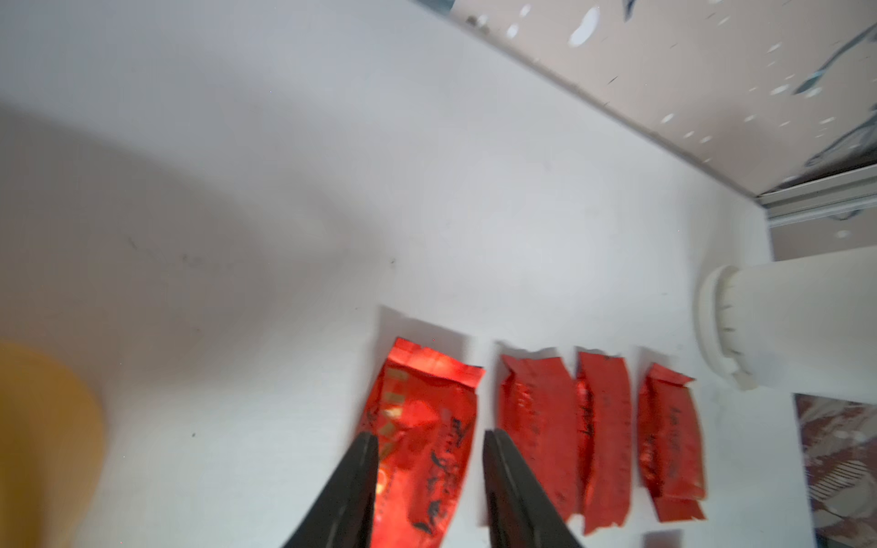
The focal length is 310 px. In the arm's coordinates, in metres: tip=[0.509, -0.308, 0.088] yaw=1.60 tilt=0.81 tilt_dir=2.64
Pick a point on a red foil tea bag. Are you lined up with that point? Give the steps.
Red foil tea bag: at (537, 389)
Where the gripper would land, going straight down: (377, 407)
Gap right in the image ≈ 0.095 m
Gap up in the image ≈ 0.002 m
Image right, in the arm's axes = (cos(yaw), sin(yaw)) = (cos(1.60), sin(1.60)) = (-0.029, 1.000)
Image up, in the arm's axes = (-sin(yaw), cos(yaw)) = (-1.000, -0.029)
Move = gap right · image right + gap up · image up = 0.095 · (-0.029, 1.000) + 0.002 · (-1.000, -0.029) = (-0.005, 0.095) m
Target = tip + move = (0.509, -0.308) + (-0.005, 0.095) = (0.504, -0.213) m
Length of the move = √((-0.005)² + 0.095²) = 0.095 m
Lined up (within 0.02 m)? 0.095 ≥ 0.02, so no
